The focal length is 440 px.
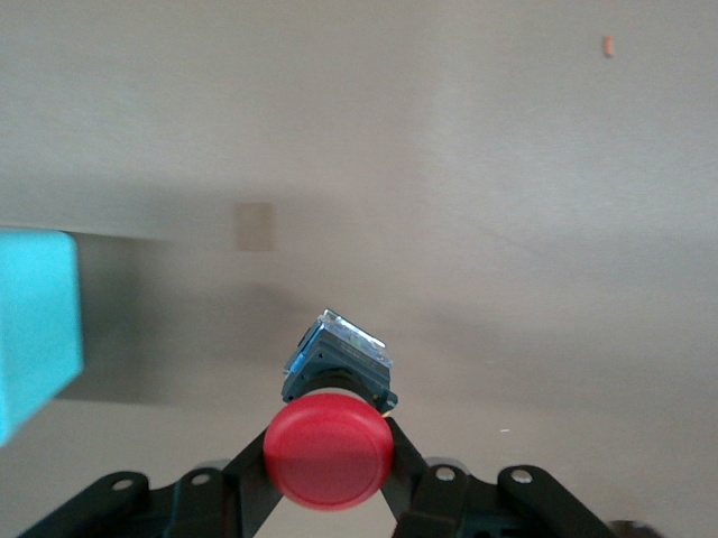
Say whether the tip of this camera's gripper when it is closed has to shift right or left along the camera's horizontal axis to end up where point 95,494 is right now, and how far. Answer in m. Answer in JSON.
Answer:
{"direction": "left", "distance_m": 0.054}

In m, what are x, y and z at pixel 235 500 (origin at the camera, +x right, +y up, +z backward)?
(-0.033, -0.059, -0.113)

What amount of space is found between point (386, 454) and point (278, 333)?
164mm

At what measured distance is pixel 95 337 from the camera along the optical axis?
0.904 feet

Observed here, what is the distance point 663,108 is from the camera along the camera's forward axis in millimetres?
248

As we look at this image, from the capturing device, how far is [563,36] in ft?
0.788

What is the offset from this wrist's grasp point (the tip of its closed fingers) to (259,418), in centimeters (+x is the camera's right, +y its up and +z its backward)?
(-5.8, -3.3, -12.2)

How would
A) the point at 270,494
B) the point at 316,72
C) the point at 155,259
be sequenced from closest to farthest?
the point at 270,494, the point at 316,72, the point at 155,259

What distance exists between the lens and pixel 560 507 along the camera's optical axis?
99 mm

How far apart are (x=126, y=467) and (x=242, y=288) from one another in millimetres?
152

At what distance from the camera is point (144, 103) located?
24.8 cm

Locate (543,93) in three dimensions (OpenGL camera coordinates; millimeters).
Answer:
(103, 103, -246)

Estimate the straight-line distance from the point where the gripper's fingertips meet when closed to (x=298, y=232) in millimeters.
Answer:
134

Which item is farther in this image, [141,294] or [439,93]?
[141,294]

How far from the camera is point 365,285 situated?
0.269 m

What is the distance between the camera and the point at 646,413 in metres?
0.285

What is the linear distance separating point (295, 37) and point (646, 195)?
22.5 cm

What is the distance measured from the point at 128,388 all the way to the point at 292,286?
0.129 metres

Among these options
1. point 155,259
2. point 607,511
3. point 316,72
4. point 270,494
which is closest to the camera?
point 270,494

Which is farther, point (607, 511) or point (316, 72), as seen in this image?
point (607, 511)

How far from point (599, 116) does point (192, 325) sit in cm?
27.5

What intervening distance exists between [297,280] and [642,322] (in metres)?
0.219

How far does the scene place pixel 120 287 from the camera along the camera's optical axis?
0.269m

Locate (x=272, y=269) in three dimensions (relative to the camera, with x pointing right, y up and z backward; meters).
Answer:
(-0.055, 0.003, -0.267)

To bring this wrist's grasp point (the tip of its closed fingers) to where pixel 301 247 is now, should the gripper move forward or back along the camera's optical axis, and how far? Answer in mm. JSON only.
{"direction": "forward", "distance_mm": 100}

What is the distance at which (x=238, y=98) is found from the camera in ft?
0.812

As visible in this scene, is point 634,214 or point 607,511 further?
point 607,511
